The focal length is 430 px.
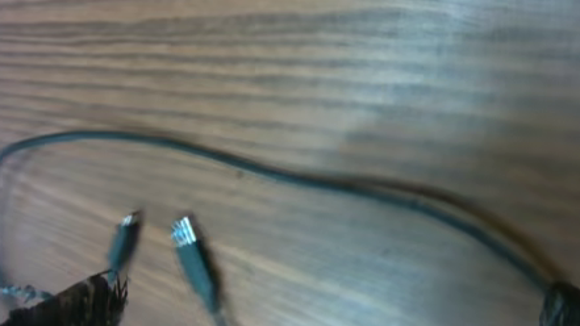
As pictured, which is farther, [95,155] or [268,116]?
[95,155]

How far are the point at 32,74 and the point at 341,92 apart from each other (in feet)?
0.592

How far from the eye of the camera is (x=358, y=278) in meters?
0.187

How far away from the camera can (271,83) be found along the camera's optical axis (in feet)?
0.601

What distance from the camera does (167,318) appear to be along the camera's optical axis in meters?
0.247

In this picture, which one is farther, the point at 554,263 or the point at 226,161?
the point at 226,161

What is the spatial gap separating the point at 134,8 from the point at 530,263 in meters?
0.204

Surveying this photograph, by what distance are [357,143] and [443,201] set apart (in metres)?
0.041

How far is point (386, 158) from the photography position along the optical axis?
16.9 cm

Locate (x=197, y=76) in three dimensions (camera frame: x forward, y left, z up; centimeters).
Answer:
(20.0, 4.2, 4.0)

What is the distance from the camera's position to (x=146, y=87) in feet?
0.703

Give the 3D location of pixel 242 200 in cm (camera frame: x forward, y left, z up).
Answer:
(20.5, 2.1, -1.7)

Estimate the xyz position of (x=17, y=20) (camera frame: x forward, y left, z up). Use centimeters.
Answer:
(24.3, 14.6, 7.7)

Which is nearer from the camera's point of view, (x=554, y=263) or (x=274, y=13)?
(x=554, y=263)

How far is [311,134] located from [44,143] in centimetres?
16.6

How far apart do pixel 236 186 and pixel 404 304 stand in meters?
0.092

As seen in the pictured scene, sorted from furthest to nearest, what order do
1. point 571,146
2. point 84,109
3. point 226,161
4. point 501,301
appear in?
point 84,109 → point 226,161 → point 501,301 → point 571,146

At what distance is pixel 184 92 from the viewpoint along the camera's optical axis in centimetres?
20.5

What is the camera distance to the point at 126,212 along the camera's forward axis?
0.790 feet

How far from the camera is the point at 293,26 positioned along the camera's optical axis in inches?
6.80

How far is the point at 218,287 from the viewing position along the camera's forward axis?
224 millimetres

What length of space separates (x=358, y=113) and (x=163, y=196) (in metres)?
0.113

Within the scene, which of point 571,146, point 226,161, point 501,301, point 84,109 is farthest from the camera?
point 84,109
